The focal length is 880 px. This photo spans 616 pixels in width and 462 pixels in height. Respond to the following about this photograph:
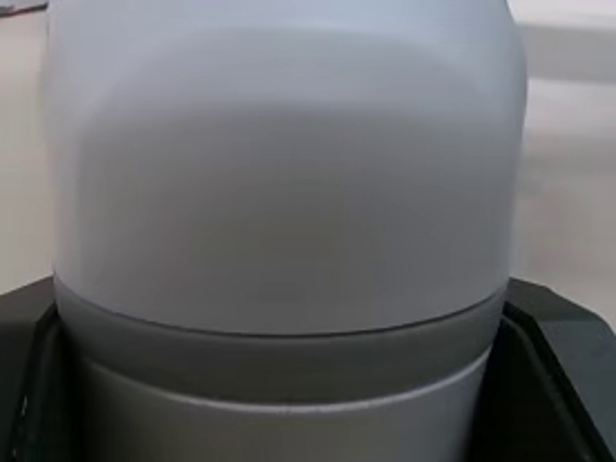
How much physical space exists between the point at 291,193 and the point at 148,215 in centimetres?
1.1

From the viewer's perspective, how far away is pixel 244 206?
0.219 feet

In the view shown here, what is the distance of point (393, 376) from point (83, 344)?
2.7 cm

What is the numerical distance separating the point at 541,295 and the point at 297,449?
28mm

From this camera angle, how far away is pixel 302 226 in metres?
0.067

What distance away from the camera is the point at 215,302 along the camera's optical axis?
0.226 feet

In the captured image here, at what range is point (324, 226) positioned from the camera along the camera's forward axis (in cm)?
6.8

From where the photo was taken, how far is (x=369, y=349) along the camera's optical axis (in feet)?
0.235

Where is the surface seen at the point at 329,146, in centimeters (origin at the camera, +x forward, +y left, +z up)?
(6.7, -0.1, 0.6)

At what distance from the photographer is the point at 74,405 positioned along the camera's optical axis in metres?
0.082

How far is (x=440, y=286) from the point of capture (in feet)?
0.239

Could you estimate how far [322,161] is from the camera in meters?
0.067

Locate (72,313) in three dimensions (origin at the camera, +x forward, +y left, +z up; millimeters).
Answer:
(77, 21, -7)

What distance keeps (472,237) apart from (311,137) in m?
0.017

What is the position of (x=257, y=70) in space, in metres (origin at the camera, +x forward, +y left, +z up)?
(0.066, 0.004, 0.012)

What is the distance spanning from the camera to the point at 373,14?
69 millimetres
